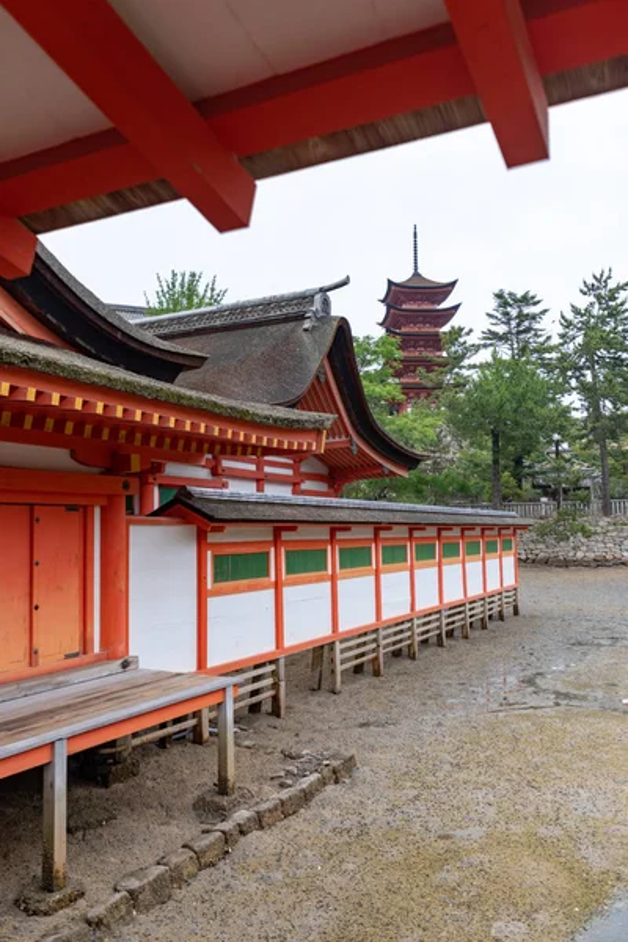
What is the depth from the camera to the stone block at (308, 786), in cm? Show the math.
Edge pixels: (299, 791), (324, 778)
Physical span across the line of sight ≈ 23.5 cm
Span in the image = √((324 - 299)² + (791 - 778)²) = 28 px
Focal length ≈ 660 px
Depth = focal length × physical span / span in the image = 660 × 23.5 / 28 = 553.9 cm
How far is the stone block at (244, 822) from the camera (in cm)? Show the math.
Edge pixels: (238, 810), (251, 833)
Physical span across the line of sight ≈ 18.5 cm
Span in the image = √((251 - 238)² + (833 - 810)²) = 26 px
Depth = focal length × physical span / span in the image = 660 × 18.5 / 26 = 469.6 cm
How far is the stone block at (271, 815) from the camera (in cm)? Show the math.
Edge pixels: (257, 818), (281, 807)
Physical span across the line of sight ≈ 20.3 cm
Span in the image = √((281 - 257)² + (818 - 807)²) = 26 px
Depth = focal length × physical span / span in the image = 660 × 20.3 / 26 = 515.3 cm
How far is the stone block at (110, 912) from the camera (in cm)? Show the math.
Edge pixels: (87, 925), (129, 897)
Physical span across the line of sight ≈ 28.2 cm
Span in the image = √((129 - 87)² + (925 - 897)²) = 50 px
Depth = focal length × physical span / span in the image = 660 × 28.2 / 50 = 372.2 cm
